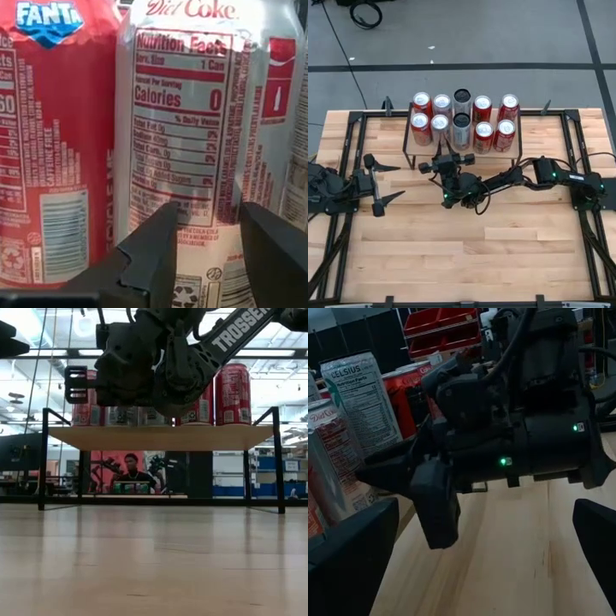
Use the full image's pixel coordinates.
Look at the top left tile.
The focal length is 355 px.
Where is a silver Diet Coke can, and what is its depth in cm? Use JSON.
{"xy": [204, 120], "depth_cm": 10.2}
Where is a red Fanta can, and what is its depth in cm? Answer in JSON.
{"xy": [41, 130], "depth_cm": 12.4}
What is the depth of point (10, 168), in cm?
12.7
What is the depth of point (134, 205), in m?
0.120
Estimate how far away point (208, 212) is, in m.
0.111
